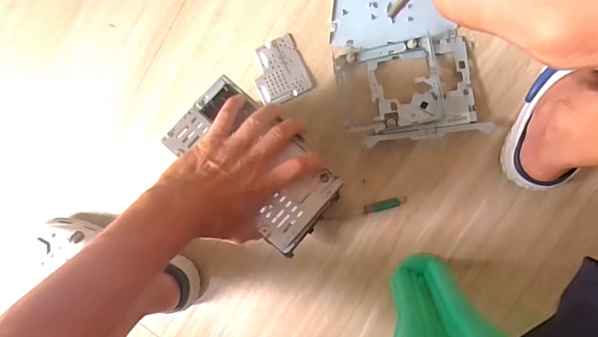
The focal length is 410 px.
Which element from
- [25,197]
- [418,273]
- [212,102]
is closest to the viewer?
[212,102]

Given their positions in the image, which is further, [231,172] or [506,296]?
[506,296]

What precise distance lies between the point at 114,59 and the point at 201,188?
1.360 ft

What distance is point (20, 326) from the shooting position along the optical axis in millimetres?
235

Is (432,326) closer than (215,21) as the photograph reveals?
Yes

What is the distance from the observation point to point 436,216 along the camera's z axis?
0.586 m

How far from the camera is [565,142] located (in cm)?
44.5

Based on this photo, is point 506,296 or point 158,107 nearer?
point 506,296

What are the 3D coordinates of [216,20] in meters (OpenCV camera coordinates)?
(-0.125, -0.223, 0.616)

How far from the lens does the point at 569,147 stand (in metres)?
0.441

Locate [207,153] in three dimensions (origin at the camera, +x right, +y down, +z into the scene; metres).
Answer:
(-0.085, -0.013, 0.379)

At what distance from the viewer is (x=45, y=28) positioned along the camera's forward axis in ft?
2.165

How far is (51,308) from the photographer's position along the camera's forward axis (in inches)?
9.91

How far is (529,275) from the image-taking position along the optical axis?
584mm

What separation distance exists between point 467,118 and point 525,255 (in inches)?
8.39

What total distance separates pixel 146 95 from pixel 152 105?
0.057 feet

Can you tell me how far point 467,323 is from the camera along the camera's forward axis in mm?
437

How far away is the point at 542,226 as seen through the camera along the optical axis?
56.8 centimetres

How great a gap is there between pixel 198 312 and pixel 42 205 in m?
1.028

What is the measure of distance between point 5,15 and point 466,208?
78.5cm

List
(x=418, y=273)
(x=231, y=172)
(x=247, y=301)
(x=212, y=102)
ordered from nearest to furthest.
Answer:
(x=231, y=172) < (x=212, y=102) < (x=418, y=273) < (x=247, y=301)

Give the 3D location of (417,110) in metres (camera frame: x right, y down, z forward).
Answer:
(0.162, -0.079, 0.556)

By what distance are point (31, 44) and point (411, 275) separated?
70.2 centimetres
